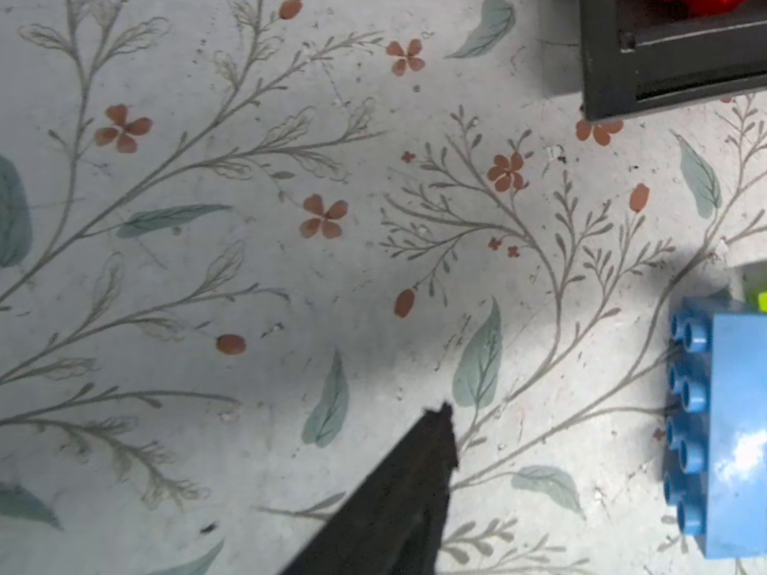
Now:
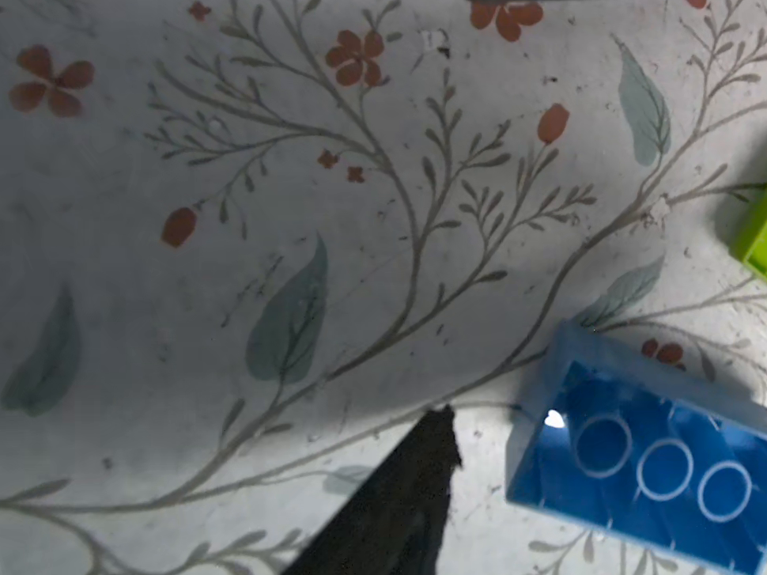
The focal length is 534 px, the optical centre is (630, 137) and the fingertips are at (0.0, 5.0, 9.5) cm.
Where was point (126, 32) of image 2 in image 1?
[365, 177]
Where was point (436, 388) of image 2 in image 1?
[582, 401]
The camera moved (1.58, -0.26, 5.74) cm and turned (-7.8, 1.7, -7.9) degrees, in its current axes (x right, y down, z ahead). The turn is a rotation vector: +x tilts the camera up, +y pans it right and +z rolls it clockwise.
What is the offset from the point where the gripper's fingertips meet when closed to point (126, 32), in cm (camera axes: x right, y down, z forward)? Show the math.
Same point in image 1: (365, 177)
Lens distortion: small
With the camera's turn undone = (365, 177) rotated by (7.8, -1.7, 7.9) degrees = (346, 66)
Shift in x = 346 - 126 = 220 px
Pixels from centre = 346 - 630 = -284 px
Depth = (focal length * move right - pixels from centre * move ahead) / shift = (534 * 1.58 - (-284) * 5.74) / 220 = (843.72 - (-1630.16)) / 220 = 2473.88 / 220 = 11.2 cm
Right of the camera = (x - centre x) * depth / focal length = (126 - 630) * 11.2 / 534 = -10.6 cm
Down from the camera = (y - centre y) * depth / focal length = (32 - 137) * 11.2 / 534 = -2.2 cm
From the fingertips = (right, down, depth) - fingertips = (-10.6, -2.2, 11.2) - (0.0, 5.0, 9.5) = (-10.6, -7.2, 1.7) cm
Would closing now pinch that exact spot? no
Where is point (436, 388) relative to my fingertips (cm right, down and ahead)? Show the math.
Same point in image 1: (582, 401)
Lens distortion: small
With the camera's turn undone = (582, 401) rotated by (7.8, -1.7, 7.9) degrees = (540, 307)
Shift in x = 540 - 436 = 104 px
Pixels from centre = 540 - 630 = -90 px
Depth = (focal length * move right - pixels from centre * move ahead) / shift = (534 * 1.58 - (-90) * 5.74) / 104 = (843.72 - (-516.6)) / 104 = 1360.32 / 104 = 13.1 cm
Right of the camera ~ -4.8 cm
Down from the camera ~ 5.8 cm
From the fingertips = (right, down, depth) - fingertips = (-4.8, 5.8, 13.1) - (0.0, 5.0, 9.5) = (-4.8, 0.8, 3.6) cm
Would closing now pinch that exact spot? no
